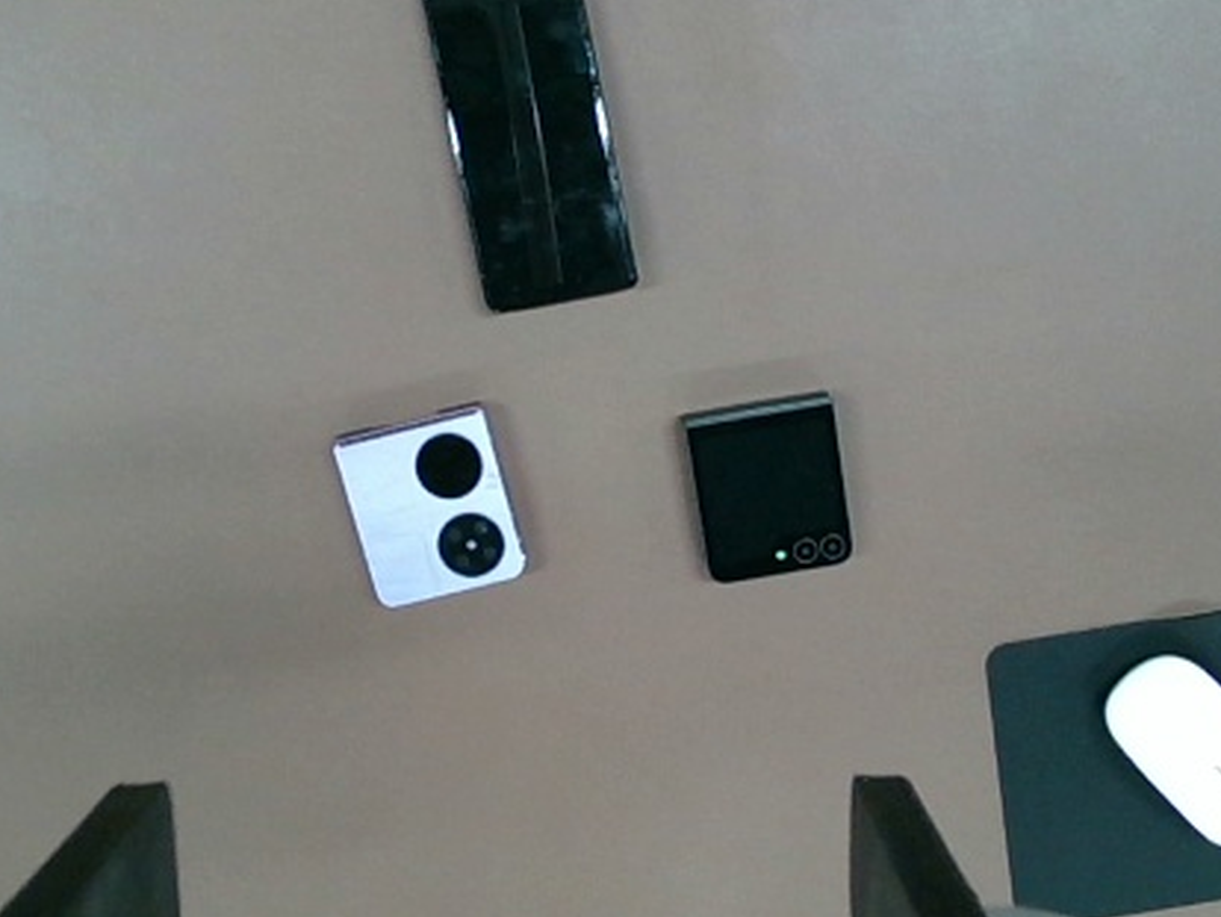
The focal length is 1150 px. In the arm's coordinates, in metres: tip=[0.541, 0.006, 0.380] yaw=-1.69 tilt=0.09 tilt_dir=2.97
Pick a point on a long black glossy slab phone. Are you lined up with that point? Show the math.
Long black glossy slab phone: pixel (532, 143)
Spot straight below the gripper: (572, 356)
Gap right in the picture: about -0.015 m
Gap up in the picture: about 0.101 m
Picture right, in the arm's axes = (cos(yaw), sin(yaw)) = (cos(-1.69), sin(-1.69)) = (-0.119, -0.993)
Picture up, in the arm's axes = (-sin(yaw), cos(yaw)) = (0.993, -0.119)
Move = gap right * picture right + gap up * picture up = -0.015 * (-0.119, -0.993) + 0.101 * (0.993, -0.119) = (0.102, 0.003) m
Goal = tip + move = (0.541, 0.006) + (0.102, 0.003) = (0.643, 0.009) m
Distance to move = sqrt(0.102^2 + 0.003^2) = 0.102 m
Lined up (within 0.02 m)? 0.102 >= 0.02, so no
